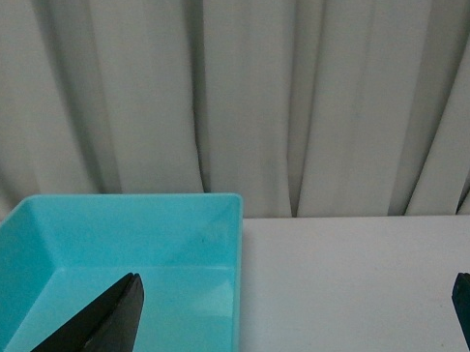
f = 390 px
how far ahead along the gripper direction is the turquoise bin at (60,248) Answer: 28.9 cm.
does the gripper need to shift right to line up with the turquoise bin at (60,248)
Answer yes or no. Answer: no
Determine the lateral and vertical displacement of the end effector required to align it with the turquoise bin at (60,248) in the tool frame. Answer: Left by 24.4 cm; down by 21.5 cm.
